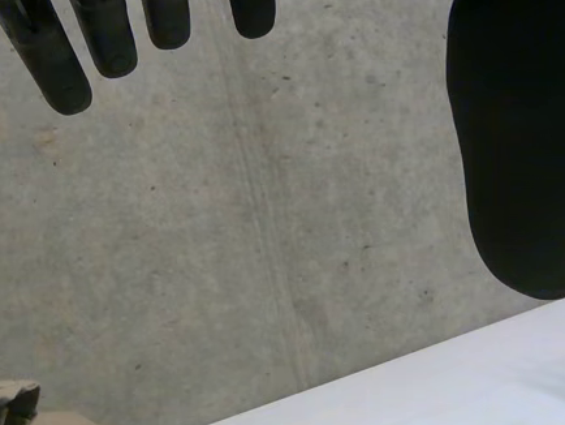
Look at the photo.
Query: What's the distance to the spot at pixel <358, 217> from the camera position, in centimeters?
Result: 74 cm
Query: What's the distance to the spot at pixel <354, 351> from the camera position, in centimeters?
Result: 73 cm
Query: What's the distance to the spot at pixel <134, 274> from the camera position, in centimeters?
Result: 65 cm
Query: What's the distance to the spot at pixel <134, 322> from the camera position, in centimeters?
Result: 64 cm
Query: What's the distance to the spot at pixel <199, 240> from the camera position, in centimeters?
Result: 67 cm
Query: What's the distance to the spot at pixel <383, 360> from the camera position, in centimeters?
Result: 74 cm
